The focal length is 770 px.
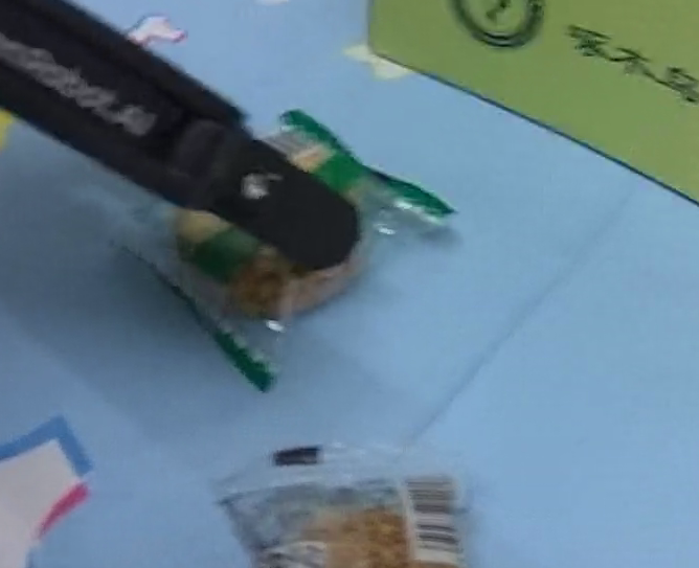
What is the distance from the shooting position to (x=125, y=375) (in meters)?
0.193

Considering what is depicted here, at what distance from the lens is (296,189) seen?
0.500 feet

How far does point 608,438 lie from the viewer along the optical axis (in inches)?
7.10

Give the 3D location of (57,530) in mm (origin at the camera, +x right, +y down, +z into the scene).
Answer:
(-67, 54, 162)

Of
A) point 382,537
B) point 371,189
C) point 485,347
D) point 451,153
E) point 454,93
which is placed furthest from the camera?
point 454,93

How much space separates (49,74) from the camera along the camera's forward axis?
10.3 cm

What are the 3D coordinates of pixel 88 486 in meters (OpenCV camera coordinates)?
(-0.061, 0.046, 0.170)

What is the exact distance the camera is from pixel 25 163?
0.835ft

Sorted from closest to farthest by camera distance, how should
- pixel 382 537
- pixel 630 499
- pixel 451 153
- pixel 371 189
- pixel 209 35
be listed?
pixel 382 537
pixel 630 499
pixel 371 189
pixel 451 153
pixel 209 35

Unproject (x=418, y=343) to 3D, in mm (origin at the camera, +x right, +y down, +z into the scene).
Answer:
(18, 15, 200)

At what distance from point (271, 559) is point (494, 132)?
173mm

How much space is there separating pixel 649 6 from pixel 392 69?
0.107 m

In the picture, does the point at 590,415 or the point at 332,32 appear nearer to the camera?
the point at 590,415

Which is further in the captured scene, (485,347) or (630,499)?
(485,347)

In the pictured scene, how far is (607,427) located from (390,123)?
0.133 metres

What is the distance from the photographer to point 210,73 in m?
0.290

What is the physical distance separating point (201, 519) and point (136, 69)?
0.333 feet

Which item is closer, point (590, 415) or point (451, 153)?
point (590, 415)

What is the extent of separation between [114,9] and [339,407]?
0.784 ft

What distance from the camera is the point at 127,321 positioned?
0.671ft

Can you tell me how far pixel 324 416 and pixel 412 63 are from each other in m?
0.158

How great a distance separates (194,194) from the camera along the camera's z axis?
0.124 meters

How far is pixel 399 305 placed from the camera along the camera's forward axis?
0.684 ft
